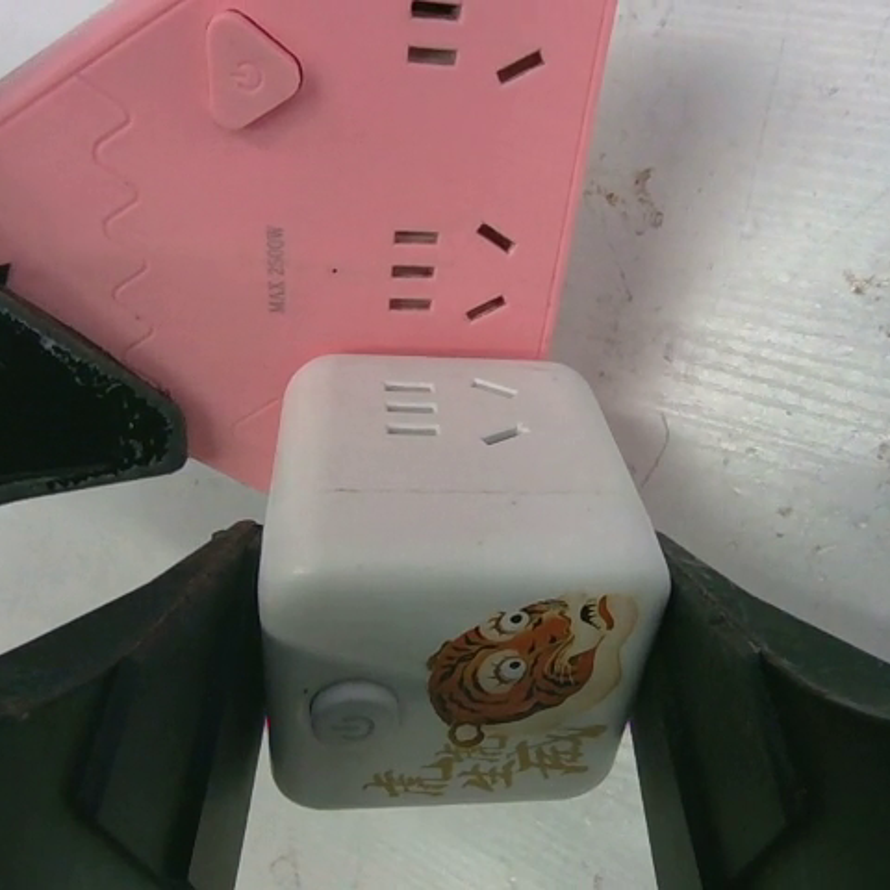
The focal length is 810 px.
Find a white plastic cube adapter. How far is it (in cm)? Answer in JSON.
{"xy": [462, 575], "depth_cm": 10.4}
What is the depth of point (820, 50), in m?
0.18
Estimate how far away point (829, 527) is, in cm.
17.4
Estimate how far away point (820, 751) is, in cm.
6.5
